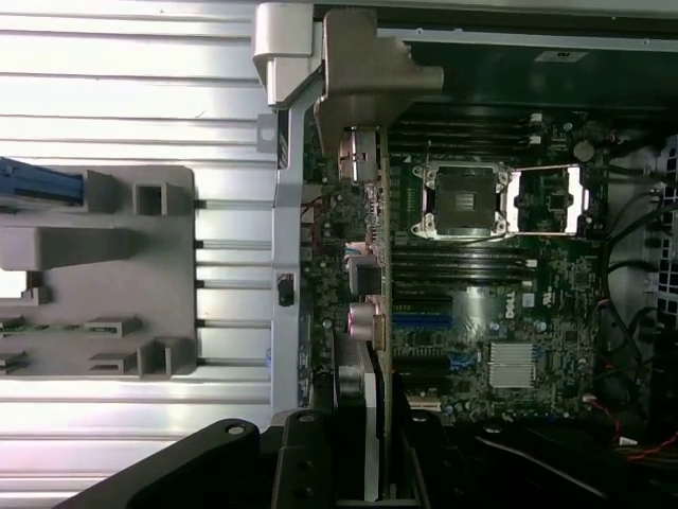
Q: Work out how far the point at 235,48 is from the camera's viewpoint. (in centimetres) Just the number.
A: 40.3
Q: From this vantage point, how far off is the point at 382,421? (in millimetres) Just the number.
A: 116
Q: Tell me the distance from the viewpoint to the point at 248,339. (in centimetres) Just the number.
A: 42.2
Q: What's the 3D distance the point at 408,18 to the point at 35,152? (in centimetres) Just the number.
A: 37.9
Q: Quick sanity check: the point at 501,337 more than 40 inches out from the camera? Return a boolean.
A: false
